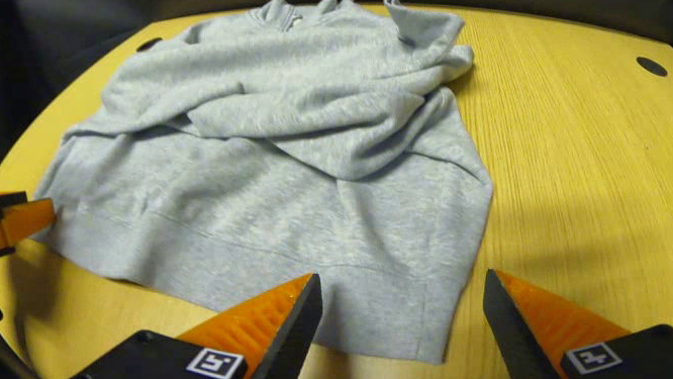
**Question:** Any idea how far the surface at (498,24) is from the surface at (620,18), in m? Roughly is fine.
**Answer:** 0.26 metres

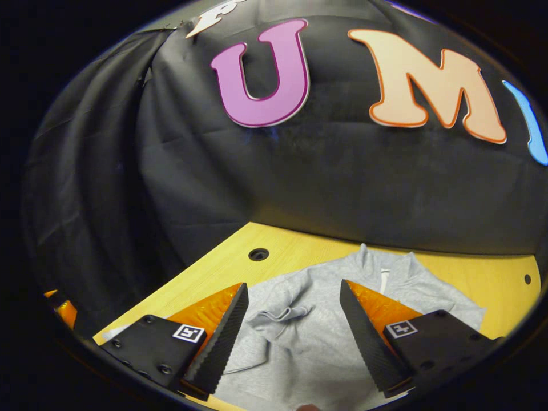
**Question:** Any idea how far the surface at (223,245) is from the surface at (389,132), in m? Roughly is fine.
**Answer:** 0.54 metres

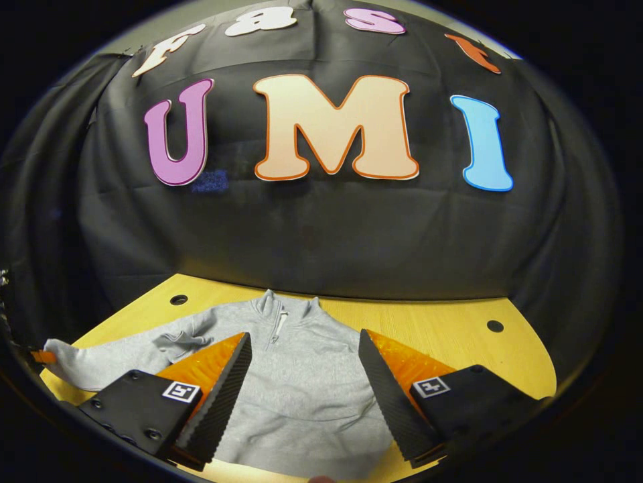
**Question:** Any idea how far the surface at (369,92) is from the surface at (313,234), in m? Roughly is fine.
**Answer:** 0.42 metres

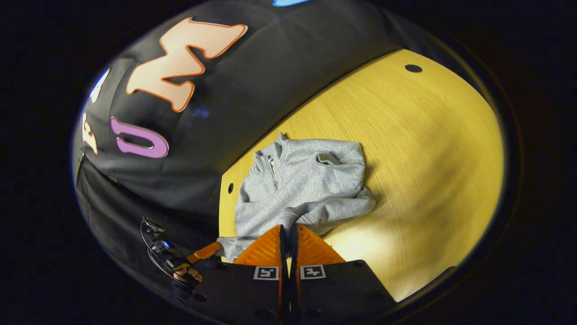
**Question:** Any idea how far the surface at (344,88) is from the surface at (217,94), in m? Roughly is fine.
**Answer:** 0.38 metres

